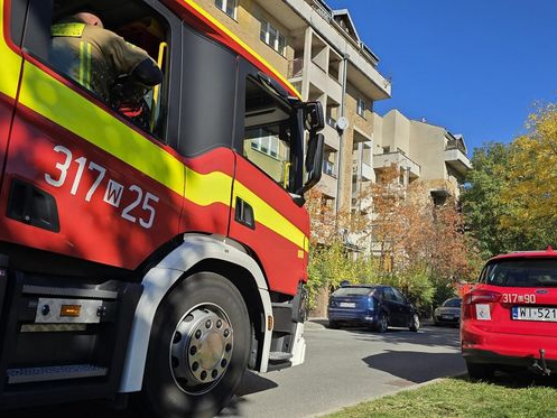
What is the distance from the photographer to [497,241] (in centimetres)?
4492

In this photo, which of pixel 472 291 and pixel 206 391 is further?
pixel 472 291

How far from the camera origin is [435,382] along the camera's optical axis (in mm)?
6631

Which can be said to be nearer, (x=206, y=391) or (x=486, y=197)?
(x=206, y=391)

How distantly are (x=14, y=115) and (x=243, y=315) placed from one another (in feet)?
7.44

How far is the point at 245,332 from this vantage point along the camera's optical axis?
14.6 ft

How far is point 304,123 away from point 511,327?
11.1 feet

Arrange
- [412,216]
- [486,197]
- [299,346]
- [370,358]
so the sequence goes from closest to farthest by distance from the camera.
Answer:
[299,346]
[370,358]
[412,216]
[486,197]

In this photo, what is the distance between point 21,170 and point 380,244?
31.9 m

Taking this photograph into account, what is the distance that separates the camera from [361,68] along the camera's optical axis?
33941 millimetres

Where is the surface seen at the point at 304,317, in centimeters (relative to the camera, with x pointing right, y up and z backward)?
(25, -106, -556)

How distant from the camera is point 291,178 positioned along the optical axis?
17.9 feet

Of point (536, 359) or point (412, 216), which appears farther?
point (412, 216)

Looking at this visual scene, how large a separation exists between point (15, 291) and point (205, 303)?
4.74 feet

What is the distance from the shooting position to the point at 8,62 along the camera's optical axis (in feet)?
9.61

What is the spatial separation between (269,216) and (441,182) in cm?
5233

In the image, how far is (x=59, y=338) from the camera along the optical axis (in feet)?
10.6

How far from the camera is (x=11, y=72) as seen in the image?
9.64ft

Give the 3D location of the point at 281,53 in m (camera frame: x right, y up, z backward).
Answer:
(0.18, 7.97, -29.07)

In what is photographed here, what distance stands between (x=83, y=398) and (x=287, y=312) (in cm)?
220

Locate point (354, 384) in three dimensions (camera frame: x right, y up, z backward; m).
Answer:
(0.93, -2.15, -6.92)

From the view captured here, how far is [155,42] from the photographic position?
411 cm

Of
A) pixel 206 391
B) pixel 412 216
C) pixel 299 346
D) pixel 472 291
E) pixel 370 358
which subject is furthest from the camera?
pixel 412 216
